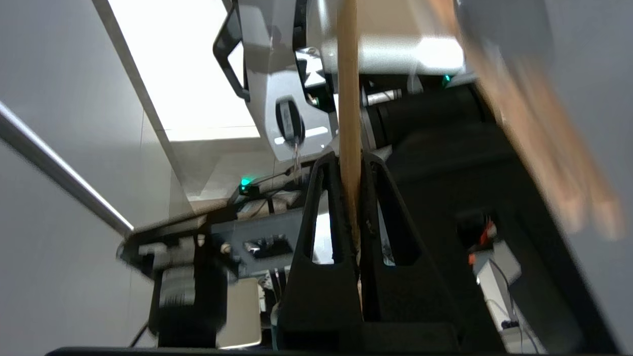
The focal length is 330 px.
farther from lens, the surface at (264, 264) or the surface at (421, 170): The surface at (264, 264).
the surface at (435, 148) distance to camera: 348 mm.
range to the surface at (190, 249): 371 mm.
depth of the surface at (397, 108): 390 mm.
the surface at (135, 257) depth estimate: 371 mm.
